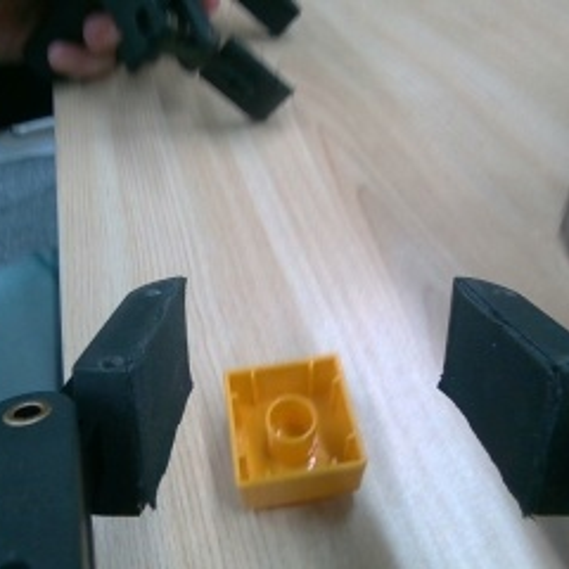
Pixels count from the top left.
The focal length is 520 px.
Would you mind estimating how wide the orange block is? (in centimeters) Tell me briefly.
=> 3.1 cm
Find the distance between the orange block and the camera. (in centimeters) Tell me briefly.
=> Depth: 13.0 cm.
